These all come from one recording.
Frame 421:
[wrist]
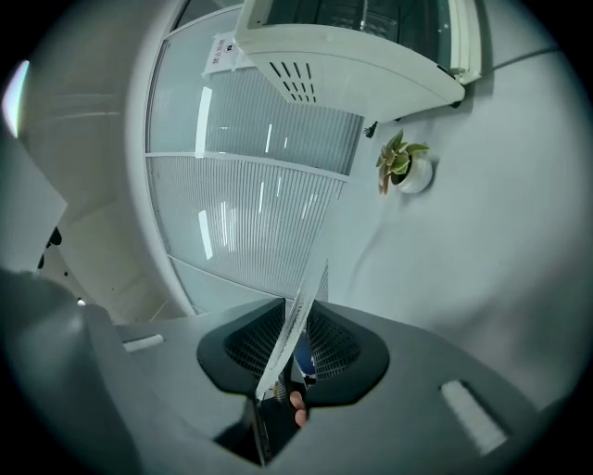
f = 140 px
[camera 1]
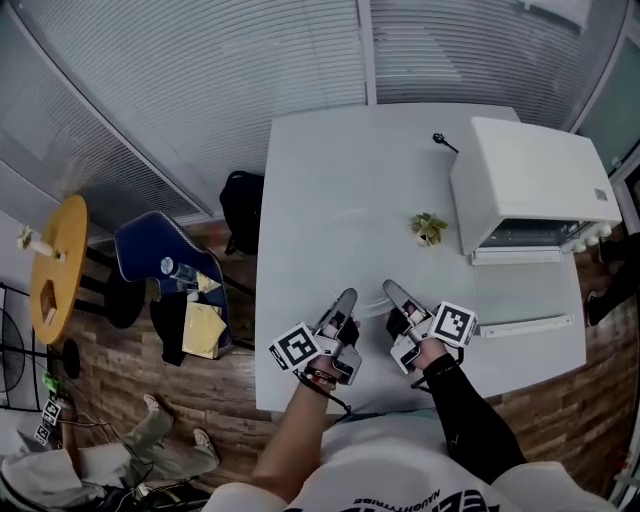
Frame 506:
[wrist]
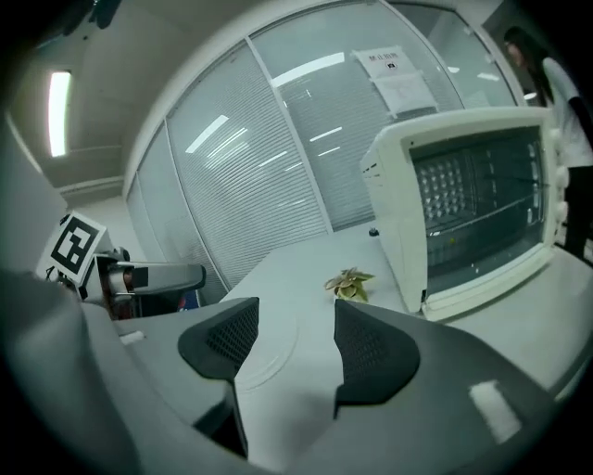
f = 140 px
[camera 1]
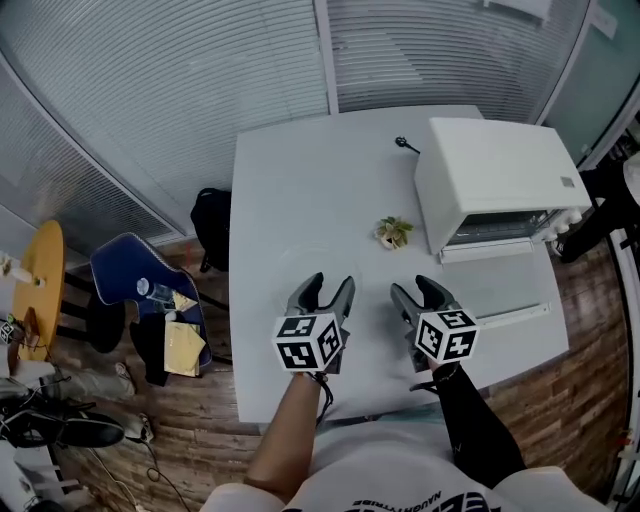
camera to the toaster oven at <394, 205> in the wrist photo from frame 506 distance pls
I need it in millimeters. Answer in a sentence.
The camera is 144mm from the toaster oven at <394, 205> in the wrist photo from frame 506.
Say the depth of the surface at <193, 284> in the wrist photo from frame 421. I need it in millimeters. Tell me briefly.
Roughly 1442mm.
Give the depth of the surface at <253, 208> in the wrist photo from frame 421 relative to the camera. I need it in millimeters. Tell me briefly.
Looks like 834mm.
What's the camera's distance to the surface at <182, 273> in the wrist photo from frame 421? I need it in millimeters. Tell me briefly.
Estimated at 1376mm.
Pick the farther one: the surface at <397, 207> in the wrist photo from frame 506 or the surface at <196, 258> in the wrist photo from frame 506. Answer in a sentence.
The surface at <196, 258> in the wrist photo from frame 506, it's more distant.
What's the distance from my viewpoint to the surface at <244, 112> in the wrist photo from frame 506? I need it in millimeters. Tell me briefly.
Estimated at 690mm.
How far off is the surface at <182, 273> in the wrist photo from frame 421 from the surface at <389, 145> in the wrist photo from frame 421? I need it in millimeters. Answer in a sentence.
They're about 2032mm apart.
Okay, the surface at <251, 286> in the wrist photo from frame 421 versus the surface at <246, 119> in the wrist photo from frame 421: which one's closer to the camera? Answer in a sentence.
The closer one is the surface at <246, 119> in the wrist photo from frame 421.
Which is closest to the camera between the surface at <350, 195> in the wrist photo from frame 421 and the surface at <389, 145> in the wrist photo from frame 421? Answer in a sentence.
The surface at <389, 145> in the wrist photo from frame 421 is closer to the camera.
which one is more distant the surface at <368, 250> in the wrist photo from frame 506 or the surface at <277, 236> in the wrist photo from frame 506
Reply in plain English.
The surface at <277, 236> in the wrist photo from frame 506, I'd say.
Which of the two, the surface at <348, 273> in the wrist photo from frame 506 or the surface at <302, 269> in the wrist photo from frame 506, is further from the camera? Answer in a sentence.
The surface at <302, 269> in the wrist photo from frame 506 is the more distant one.
